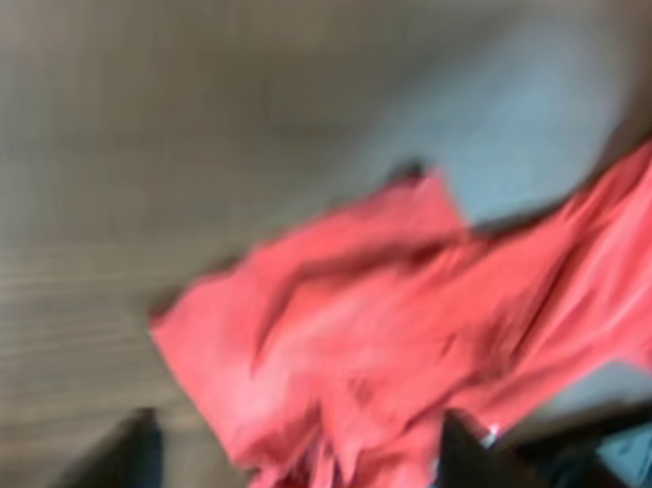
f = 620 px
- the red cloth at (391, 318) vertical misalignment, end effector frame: down by 162 millimetres
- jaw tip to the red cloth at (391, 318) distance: 312 millimetres
